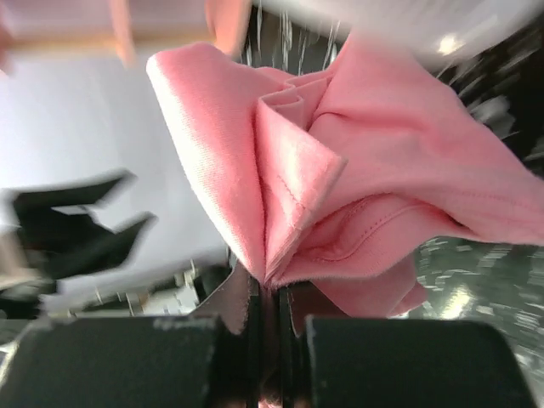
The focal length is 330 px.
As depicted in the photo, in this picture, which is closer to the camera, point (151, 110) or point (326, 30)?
point (326, 30)

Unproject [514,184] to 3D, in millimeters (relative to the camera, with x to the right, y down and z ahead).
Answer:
(123, -12, 169)

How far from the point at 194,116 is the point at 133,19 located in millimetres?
574

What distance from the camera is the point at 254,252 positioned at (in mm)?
114

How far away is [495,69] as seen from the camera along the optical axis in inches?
8.29

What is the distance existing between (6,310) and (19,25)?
0.42m

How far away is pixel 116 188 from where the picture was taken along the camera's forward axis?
0.41m

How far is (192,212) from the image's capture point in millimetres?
914

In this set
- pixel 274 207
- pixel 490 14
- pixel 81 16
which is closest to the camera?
pixel 274 207

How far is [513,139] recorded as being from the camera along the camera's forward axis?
0.689 feet

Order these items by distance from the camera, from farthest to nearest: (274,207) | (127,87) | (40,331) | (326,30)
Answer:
1. (127,87)
2. (326,30)
3. (274,207)
4. (40,331)

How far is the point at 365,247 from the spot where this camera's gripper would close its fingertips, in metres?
0.05

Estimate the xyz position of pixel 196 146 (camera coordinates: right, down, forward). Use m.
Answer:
(-0.032, -0.025, 0.137)

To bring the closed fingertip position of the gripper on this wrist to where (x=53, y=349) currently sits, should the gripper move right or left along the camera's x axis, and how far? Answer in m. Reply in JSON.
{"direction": "left", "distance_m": 0.020}

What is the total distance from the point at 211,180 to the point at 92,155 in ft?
2.24

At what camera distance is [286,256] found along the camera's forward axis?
11.2 centimetres

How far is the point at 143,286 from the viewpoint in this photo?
38.15 inches

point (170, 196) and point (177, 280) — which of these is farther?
point (177, 280)

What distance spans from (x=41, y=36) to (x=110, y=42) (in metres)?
0.10

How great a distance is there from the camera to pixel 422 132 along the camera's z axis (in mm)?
196

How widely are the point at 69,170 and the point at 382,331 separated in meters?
0.81

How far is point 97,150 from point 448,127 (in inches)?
27.48

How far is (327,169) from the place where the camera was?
10.8 cm

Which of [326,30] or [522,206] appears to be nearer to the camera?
[522,206]

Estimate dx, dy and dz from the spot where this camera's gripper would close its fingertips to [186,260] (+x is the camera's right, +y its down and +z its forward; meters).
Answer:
(-0.269, 0.142, 0.864)

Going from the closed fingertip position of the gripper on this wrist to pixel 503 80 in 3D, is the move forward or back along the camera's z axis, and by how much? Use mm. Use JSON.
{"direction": "forward", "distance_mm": 59}

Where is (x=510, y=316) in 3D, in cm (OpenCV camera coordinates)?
(2.4, 1.1, 3.4)
